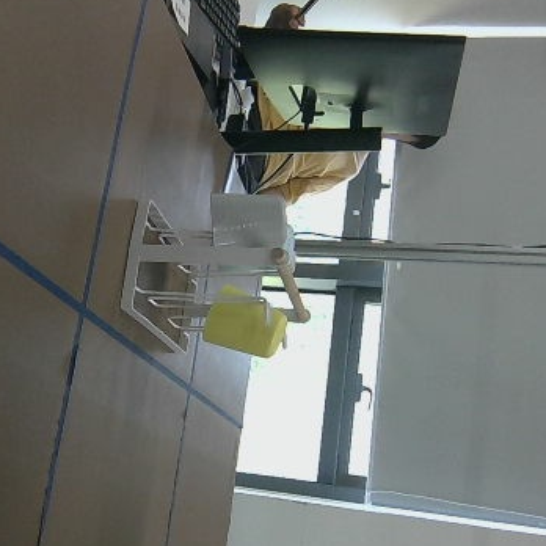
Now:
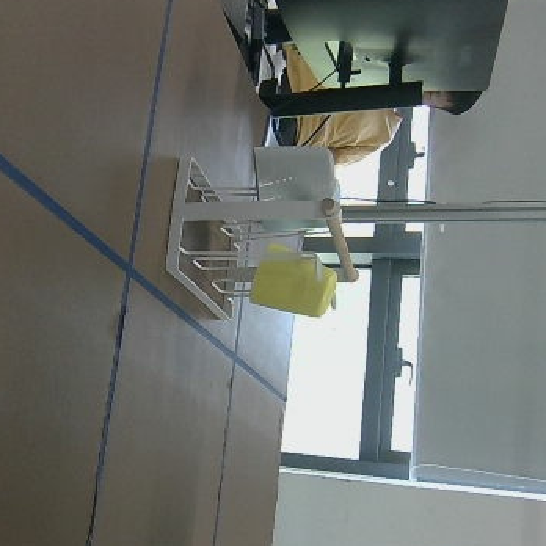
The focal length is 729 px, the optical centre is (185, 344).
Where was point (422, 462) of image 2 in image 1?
[378, 487]
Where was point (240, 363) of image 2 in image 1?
[195, 393]
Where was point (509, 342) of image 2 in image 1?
[465, 373]
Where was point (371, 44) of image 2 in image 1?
[333, 90]
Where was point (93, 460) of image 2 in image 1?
[39, 496]
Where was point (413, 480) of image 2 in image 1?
[368, 505]
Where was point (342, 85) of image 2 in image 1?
[306, 126]
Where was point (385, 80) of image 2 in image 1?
[346, 124]
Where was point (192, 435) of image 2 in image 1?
[142, 466]
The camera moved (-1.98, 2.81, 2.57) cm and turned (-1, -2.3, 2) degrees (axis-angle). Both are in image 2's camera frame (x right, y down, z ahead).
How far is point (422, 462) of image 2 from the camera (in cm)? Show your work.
Same point in image 1: (378, 487)
Lens distortion: small
With the camera's turn undone = (378, 487) rotated by (1, 2.3, -2) degrees = (414, 468)
Parallax in x = 414 - 422 = -8 px, too small to triangulate
Depth by eye ≈ 247.7 cm
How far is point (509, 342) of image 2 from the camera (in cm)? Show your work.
Same point in image 1: (465, 373)
Lens distortion: small
With the camera's turn undone = (465, 373) rotated by (1, 2.3, -2) degrees = (500, 350)
Parallax in x = 500 - 509 = -9 px, too small to triangulate
Depth by eye ≈ 244.4 cm
